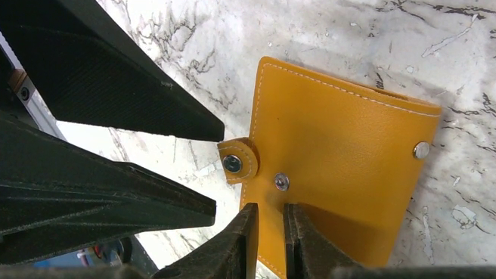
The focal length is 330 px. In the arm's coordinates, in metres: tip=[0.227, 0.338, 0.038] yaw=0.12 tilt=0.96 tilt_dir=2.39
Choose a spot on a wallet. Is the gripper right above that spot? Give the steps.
Wallet: pixel (330, 155)
Where the gripper would land: (308, 197)
Offset right in the image ≈ 0.026 m
Offset up in the image ≈ 0.026 m
Image right, in the arm's axes = (cos(yaw), sin(yaw)) = (cos(0.12), sin(0.12)) = (0.993, 0.120)
Image up, in the arm's axes = (-sin(yaw), cos(yaw)) = (-0.120, 0.993)
Move = offset right × image right + offset up × image up = 0.026 × (0.993, 0.120) + 0.026 × (-0.120, 0.993) = (0.023, 0.029) m
Goal = tip + move = (0.227, 0.338) + (0.023, 0.029) = (0.250, 0.367) m
Distance to move = √(0.023² + 0.029²) = 0.037 m
Lined up (within 0.02 m)? 0.037 ≥ 0.02, so no
